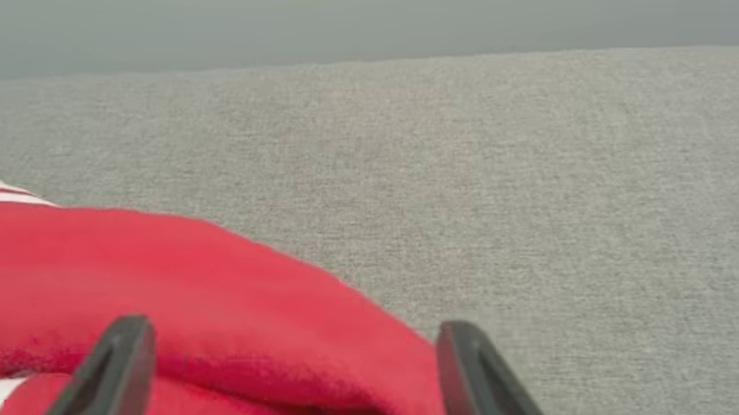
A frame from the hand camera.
- closest between point [71, 80] and point [602, 296]: Point [602, 296].
- closest between point [674, 241] and point [450, 4]: Point [674, 241].
- closest between point [45, 51] and point [546, 382]: Point [546, 382].
- measured depth of point [731, 380]: 23 cm.
- true distance point [731, 380] to point [546, 382]: 6 cm.
